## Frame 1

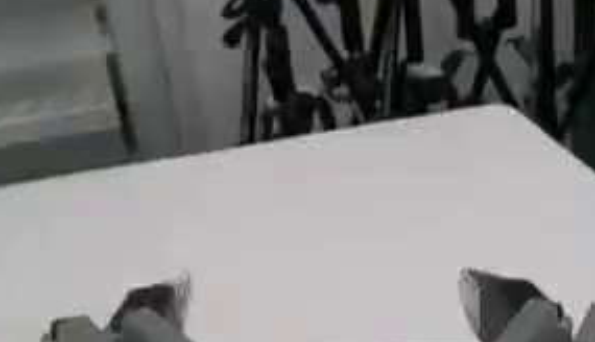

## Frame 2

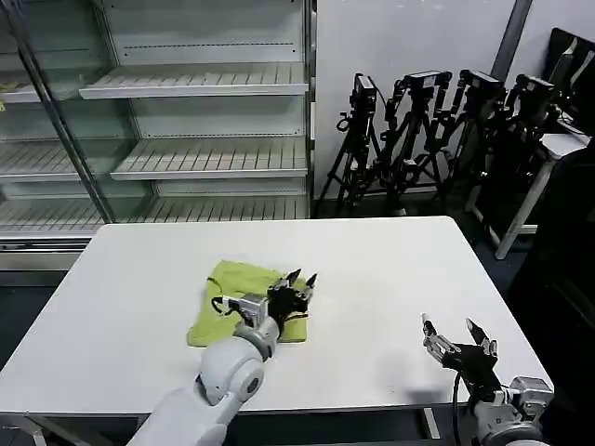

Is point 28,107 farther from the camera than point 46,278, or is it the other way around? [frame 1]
Farther: point 28,107
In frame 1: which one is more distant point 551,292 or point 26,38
That would be point 26,38.
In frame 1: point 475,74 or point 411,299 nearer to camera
Point 411,299 is closest.
